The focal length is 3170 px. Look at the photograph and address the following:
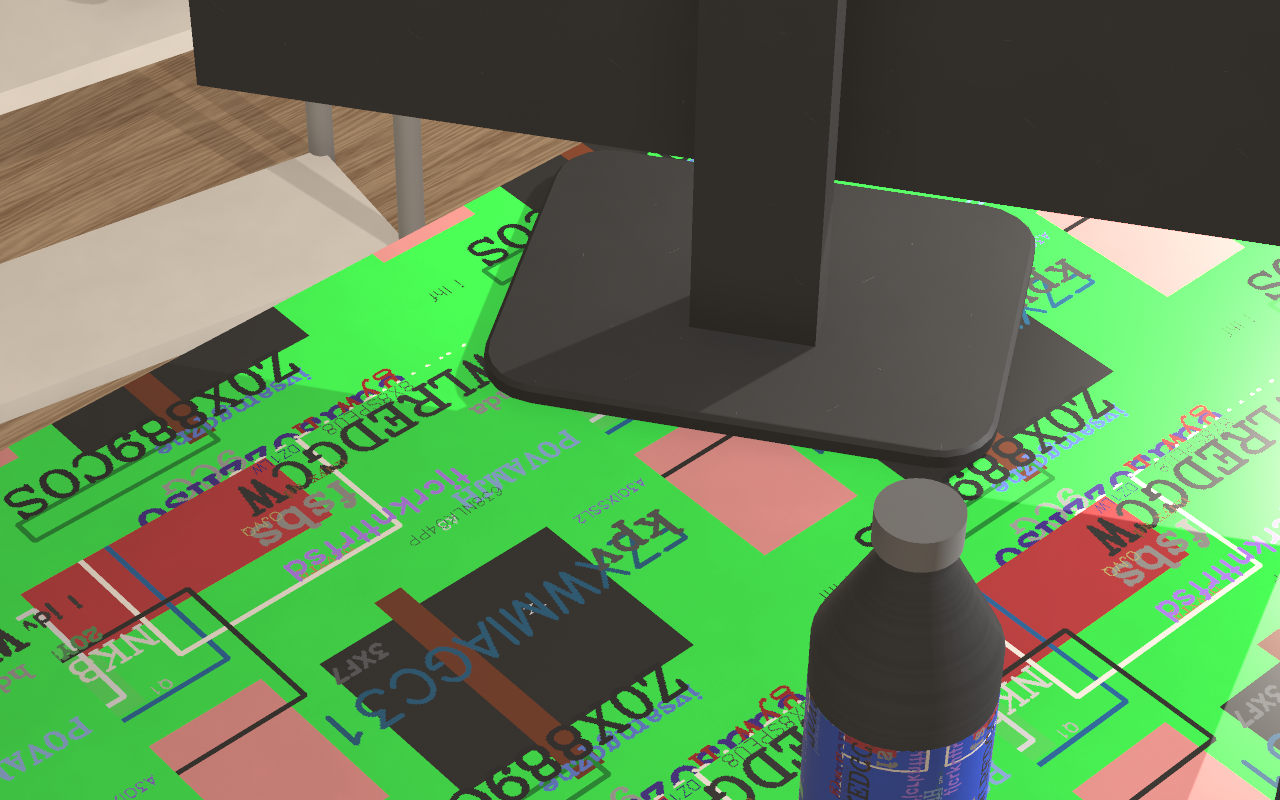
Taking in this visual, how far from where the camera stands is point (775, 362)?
4.408 feet

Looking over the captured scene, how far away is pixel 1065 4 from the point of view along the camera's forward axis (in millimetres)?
1242

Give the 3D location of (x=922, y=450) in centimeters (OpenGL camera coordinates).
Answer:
(11.6, -2.1, -130.5)

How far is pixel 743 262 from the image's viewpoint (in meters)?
1.330

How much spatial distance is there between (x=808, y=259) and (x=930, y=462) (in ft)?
0.324

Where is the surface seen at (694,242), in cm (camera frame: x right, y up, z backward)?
(2.3, 6.6, -132.9)

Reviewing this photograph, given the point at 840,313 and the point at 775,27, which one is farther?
the point at 840,313

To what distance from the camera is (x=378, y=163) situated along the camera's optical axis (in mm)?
2584

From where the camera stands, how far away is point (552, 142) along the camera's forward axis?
2.608 m

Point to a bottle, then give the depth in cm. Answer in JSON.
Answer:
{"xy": [904, 663], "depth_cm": 102.2}

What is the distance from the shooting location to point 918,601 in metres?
1.016

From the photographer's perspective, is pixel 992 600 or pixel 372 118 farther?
pixel 372 118

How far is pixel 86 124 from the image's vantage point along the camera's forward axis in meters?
2.618

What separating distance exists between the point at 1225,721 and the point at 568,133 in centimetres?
37.0

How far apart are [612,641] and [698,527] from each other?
0.073 m

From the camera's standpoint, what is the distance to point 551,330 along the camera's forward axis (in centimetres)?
135.7

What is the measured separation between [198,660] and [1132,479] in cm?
38.8

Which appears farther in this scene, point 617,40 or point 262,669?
point 617,40
